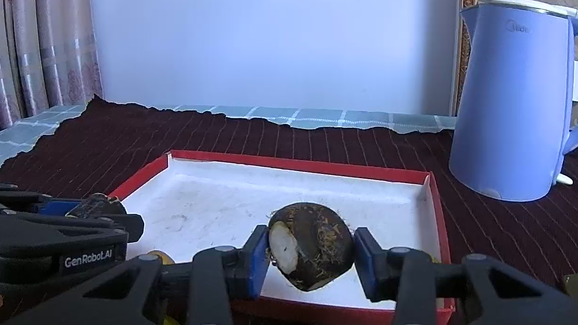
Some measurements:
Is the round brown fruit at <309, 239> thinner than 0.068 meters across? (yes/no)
yes
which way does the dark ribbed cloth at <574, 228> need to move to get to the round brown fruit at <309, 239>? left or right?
left
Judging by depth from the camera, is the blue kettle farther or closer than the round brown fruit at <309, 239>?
farther
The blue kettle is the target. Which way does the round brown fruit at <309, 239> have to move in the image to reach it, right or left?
right
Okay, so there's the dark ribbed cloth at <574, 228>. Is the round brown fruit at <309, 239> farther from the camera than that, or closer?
closer
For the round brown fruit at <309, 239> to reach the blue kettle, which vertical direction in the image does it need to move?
up
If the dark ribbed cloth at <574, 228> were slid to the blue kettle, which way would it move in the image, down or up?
up
